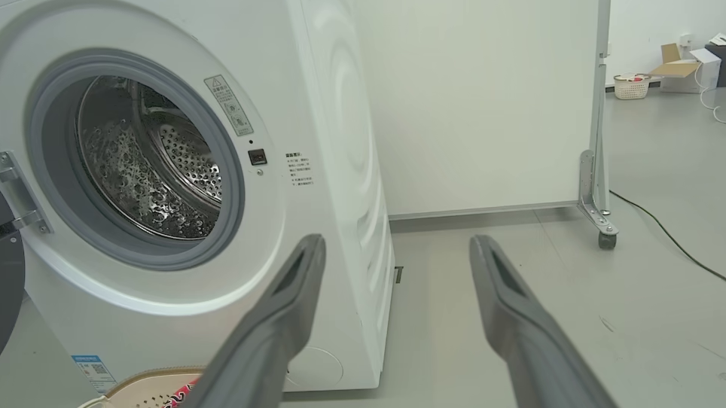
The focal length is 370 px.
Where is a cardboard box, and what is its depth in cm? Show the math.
Location: (675, 70)
Opposite edges: (661, 64), (717, 78)
Size in the image = √((717 − 661)² + (78 − 64)²) = 58 px
Physical size ≈ 37.3 cm
Distance = focal length × physical size ÷ size in the image = 370 × 37.3 ÷ 58 = 237.9 cm
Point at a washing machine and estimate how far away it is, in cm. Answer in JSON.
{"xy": [67, 44], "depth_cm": 44.1}
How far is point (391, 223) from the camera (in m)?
1.316
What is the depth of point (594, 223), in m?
0.988
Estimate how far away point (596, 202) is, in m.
1.050
